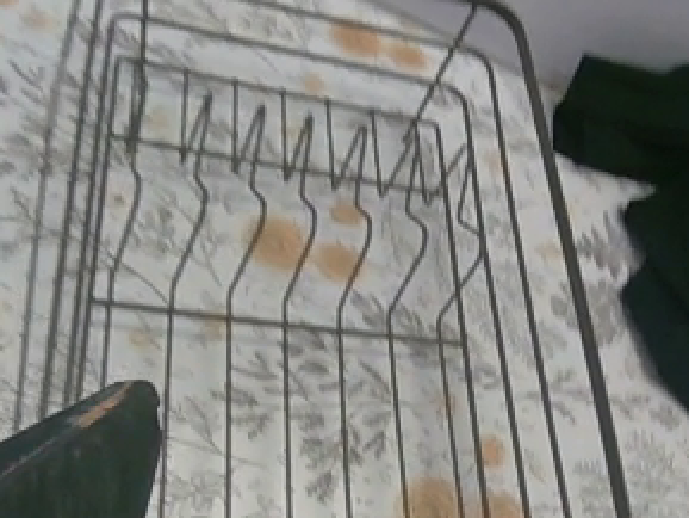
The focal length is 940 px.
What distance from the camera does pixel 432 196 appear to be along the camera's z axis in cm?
62.0

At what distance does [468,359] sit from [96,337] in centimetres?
21.2

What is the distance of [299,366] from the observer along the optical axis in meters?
0.519

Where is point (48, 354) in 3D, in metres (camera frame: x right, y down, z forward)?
(-0.145, 0.048, 0.478)

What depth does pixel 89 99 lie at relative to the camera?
22.81 inches

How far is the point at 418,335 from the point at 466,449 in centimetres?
7.5

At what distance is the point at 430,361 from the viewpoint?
1.796ft

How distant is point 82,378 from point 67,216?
0.312 ft

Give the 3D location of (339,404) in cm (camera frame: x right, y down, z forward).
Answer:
(-0.2, 8.0, 51.3)

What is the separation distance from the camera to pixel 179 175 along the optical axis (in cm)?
56.8

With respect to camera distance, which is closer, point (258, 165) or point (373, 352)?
point (373, 352)

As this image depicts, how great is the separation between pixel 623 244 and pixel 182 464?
353 mm

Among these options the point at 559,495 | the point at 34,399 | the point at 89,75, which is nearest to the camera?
the point at 34,399

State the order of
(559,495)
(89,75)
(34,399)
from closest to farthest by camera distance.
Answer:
(34,399)
(559,495)
(89,75)

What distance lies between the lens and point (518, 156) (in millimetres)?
671

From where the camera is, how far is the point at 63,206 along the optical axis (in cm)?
53.3

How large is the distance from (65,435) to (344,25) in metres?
0.600

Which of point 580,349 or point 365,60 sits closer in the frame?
point 580,349

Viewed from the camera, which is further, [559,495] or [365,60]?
[365,60]

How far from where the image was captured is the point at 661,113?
668 mm

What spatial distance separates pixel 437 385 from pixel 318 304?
0.274ft

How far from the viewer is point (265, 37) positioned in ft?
2.154

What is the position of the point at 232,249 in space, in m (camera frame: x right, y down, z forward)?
(-0.063, -0.005, 0.550)
